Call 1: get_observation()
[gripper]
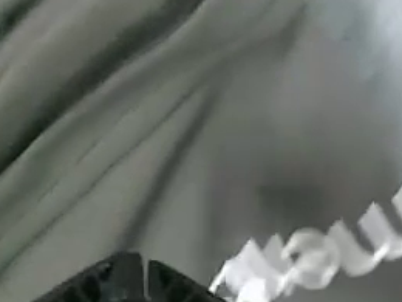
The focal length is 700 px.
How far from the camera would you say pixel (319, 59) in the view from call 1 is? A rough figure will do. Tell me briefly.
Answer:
Looks like 16 cm.
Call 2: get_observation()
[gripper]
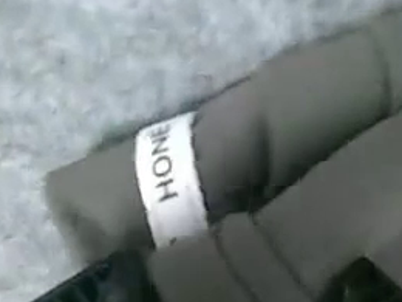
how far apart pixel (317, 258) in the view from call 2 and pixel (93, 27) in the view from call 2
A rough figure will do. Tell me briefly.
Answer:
About 6 cm.
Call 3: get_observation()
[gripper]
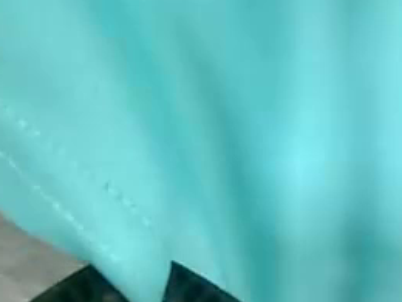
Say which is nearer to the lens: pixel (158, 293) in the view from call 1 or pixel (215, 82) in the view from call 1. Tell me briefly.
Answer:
Pretty sure it's pixel (158, 293) in the view from call 1.
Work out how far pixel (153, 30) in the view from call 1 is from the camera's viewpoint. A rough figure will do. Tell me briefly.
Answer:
16 cm, roughly.
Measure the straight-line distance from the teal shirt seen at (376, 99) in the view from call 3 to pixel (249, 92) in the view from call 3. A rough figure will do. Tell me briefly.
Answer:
Looks like 2 cm.
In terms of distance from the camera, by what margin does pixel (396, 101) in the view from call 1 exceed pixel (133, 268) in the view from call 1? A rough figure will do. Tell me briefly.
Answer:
Estimated 4 cm.
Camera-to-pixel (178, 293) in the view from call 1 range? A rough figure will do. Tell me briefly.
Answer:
Roughly 12 cm from the viewpoint.
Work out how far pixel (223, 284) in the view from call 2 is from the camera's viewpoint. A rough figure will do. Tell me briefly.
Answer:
13 cm or so.
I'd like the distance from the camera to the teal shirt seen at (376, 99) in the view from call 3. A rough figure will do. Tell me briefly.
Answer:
Around 13 cm.
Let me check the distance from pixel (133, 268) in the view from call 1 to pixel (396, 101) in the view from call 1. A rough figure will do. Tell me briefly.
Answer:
About 8 cm, straight-line.
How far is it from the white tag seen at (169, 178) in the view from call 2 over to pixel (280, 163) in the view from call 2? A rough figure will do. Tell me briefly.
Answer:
That's roughly 2 cm.
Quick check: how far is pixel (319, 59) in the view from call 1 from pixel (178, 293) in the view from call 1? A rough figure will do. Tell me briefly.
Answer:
~7 cm
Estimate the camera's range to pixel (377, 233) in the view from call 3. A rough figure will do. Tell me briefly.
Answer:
Looks like 14 cm.
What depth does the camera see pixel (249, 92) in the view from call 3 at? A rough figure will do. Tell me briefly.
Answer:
Looks like 13 cm.
